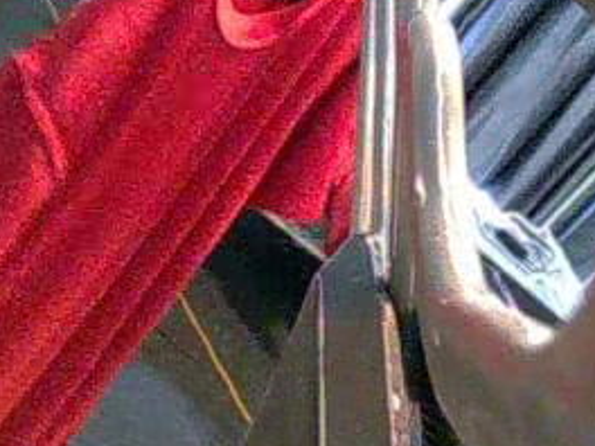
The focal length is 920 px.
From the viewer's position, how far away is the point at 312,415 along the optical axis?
72 mm

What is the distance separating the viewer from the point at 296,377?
7.8 centimetres

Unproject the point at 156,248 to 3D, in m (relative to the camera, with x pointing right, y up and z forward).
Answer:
(-0.095, -0.016, 0.633)

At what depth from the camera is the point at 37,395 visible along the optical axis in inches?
27.05

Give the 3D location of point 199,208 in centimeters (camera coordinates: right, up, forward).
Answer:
(-6.5, 1.1, 62.0)

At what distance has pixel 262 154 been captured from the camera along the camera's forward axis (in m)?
0.612

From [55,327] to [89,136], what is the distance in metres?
0.140

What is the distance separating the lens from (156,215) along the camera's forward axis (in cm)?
61.7

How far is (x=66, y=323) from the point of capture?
0.635 metres

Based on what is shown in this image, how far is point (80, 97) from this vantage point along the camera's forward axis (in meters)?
0.549

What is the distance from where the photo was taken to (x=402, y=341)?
7.9cm

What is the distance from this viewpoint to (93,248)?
1.984 feet

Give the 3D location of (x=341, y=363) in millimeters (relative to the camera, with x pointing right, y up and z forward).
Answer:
(4, -11, 75)
